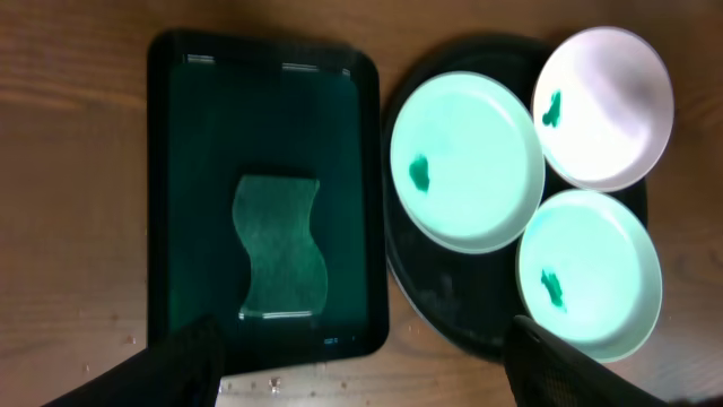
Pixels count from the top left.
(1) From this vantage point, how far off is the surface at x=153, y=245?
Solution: I'd say 0.283 m.
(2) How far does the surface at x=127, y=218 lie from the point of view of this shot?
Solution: I'd estimate 0.294 m.
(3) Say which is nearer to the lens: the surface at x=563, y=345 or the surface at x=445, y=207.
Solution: I'd say the surface at x=563, y=345.
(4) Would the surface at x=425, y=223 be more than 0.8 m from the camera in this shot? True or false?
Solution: false
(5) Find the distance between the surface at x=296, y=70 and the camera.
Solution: Its depth is about 0.344 m.
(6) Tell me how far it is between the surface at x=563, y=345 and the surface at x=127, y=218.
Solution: Just about 0.320 m.
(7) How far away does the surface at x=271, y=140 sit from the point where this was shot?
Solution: 0.333 m.
